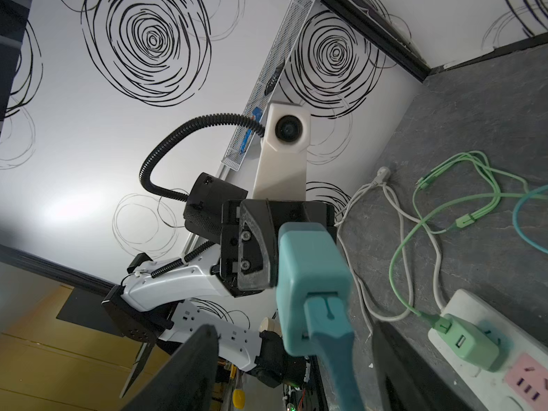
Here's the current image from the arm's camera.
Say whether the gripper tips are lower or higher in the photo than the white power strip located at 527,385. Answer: In the photo, the gripper tips appear higher than the white power strip located at 527,385.
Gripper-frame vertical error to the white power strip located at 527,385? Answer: Move the gripper 0.150 m down.
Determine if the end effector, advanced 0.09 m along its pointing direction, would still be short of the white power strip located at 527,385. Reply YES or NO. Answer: NO.
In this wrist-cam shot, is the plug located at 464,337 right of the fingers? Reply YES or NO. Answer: YES.
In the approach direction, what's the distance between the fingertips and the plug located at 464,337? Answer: About 0.087 m along the axis.
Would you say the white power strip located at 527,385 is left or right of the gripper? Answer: Right, as far as I can tell.
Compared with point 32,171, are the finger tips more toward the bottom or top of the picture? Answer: The finger tips are closer to the bottom edge than point 32,171.
